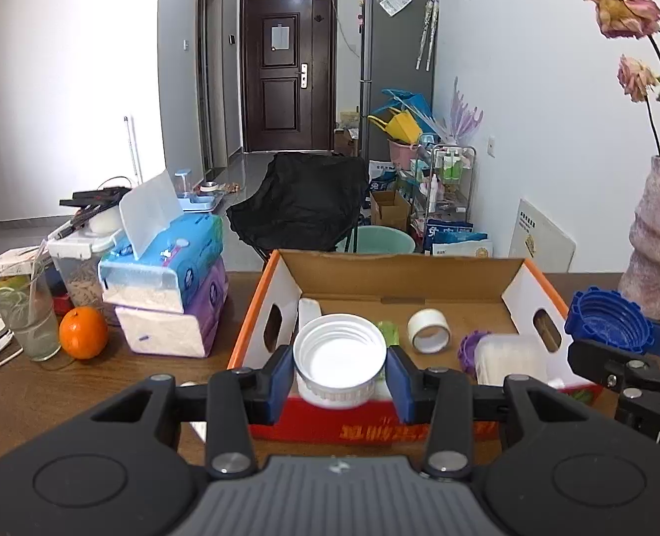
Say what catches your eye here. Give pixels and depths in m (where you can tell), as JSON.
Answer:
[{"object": "box stand stacked tissue packs", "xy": [169, 295], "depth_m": 0.344}, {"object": "clear tub", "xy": [512, 359]}, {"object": "tape roll", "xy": [429, 329], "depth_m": 0.398}, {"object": "white jar lid", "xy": [339, 359], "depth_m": 0.152}, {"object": "brown table", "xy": [70, 404], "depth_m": 0.313}]

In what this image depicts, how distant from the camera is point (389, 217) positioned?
7.234 ft

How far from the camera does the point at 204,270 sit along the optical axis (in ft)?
1.32

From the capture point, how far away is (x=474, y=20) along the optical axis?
167.1cm

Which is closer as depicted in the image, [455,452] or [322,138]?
[455,452]

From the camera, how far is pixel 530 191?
1317 millimetres

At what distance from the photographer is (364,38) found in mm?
2478

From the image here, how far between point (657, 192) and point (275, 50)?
4.54 metres

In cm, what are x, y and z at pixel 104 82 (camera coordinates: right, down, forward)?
(-166.8, -134.9, 210.5)

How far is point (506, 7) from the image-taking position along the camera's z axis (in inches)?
50.07

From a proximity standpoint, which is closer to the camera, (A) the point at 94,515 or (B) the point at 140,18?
(A) the point at 94,515

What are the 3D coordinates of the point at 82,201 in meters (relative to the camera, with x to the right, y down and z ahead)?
(-0.305, -0.081, 0.377)

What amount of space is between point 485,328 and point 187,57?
3206 mm

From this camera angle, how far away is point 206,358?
1.294ft

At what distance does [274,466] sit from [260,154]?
4627mm

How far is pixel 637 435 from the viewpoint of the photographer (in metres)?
0.05

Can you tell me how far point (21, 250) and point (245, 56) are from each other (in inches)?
172.81

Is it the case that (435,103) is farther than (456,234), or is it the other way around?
(435,103)
